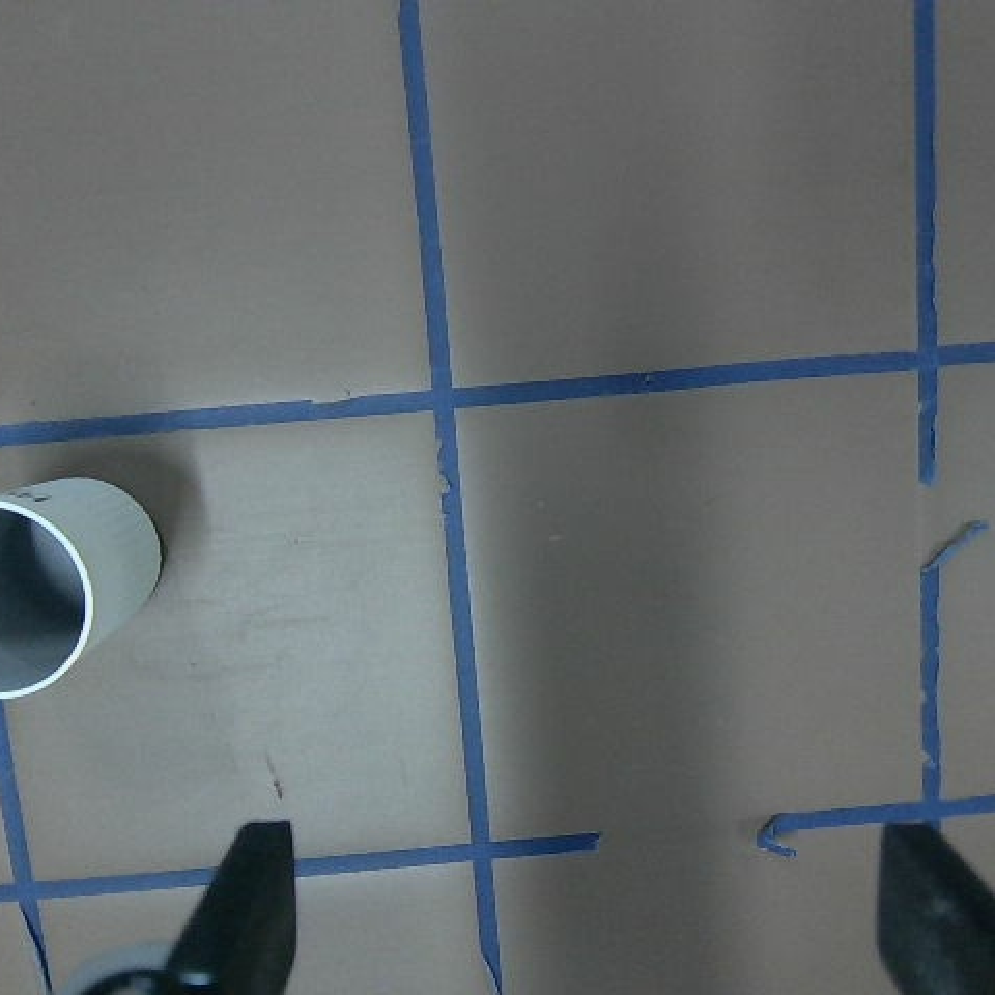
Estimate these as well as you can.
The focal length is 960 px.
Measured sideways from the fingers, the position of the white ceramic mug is 0.254 metres left.
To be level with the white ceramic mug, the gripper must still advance 0.297 metres.
